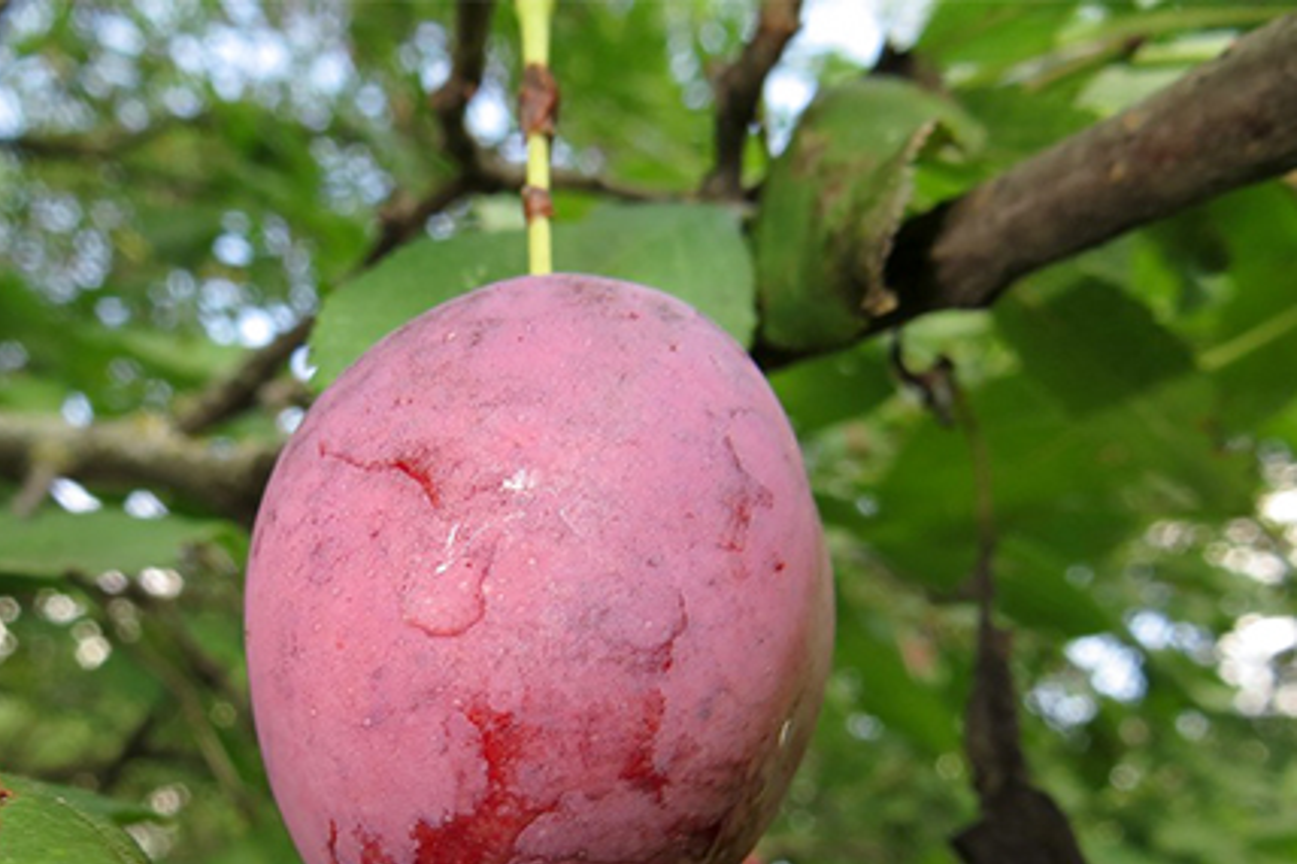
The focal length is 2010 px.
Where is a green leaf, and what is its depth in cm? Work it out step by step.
Pixel: (580, 247)
Opposite edges: (325, 304), (743, 244)
Span in the image = sqrt((743 - 325)^2 + (304 - 244)^2) = 422 px
Actual span ≈ 3.2 cm
Depth = focal length * actual span / span in the image = 2010 * 3.2 / 422 = 15.2 cm
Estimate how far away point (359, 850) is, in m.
0.12
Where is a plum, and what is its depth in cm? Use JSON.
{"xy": [537, 629], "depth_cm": 11.8}
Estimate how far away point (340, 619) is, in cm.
12.1
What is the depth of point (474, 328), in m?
0.13
